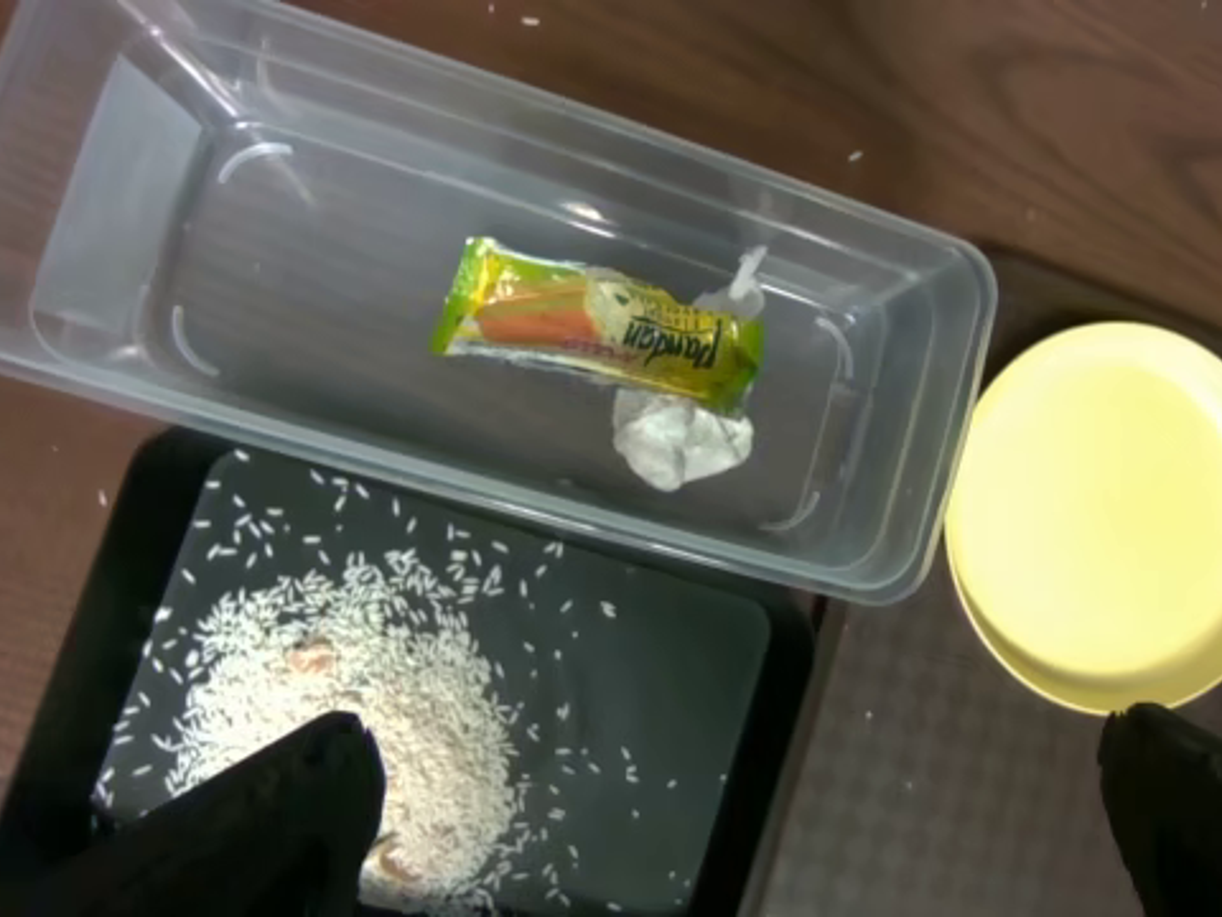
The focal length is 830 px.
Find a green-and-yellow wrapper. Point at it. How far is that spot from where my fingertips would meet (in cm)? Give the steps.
Where the fingertips would meet: pixel (725, 753), depth ~ 9.5 cm
Green-and-yellow wrapper: pixel (538, 314), depth ~ 33.6 cm
Ahead = object depth - fingertip depth = 33.6 - 9.5 = 24.1 cm
Right of the fingertips ~ -7.8 cm
Down from the fingertips ~ -9.3 cm
Distance = sqrt(ahead**2 + right**2 + down**2) = sqrt(24.1**2 + (-7.8)**2 + (-9.3)**2) = 27.0 cm
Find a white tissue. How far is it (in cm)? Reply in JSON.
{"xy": [681, 444], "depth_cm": 34.4}
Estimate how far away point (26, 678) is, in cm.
32.6
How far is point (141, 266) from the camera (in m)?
0.334
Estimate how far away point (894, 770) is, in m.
0.386
